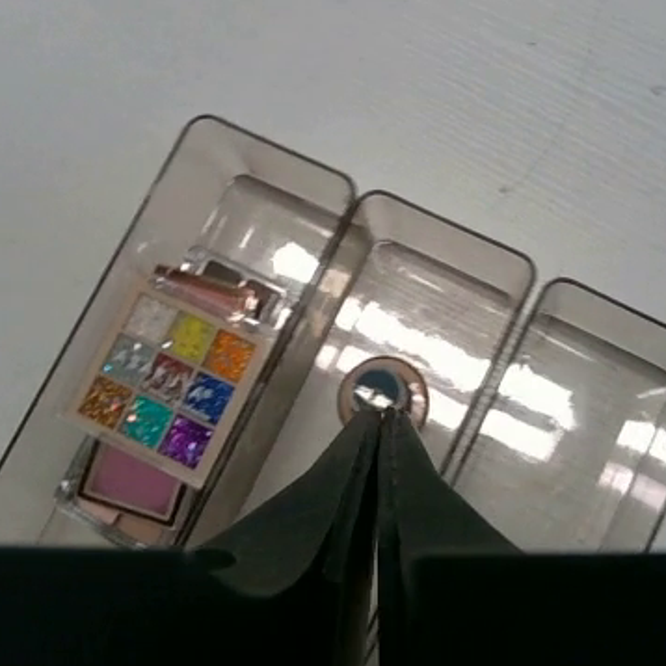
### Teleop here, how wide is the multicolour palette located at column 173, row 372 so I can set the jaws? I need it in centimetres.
~6.3cm

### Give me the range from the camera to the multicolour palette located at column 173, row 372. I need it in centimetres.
~29.6cm

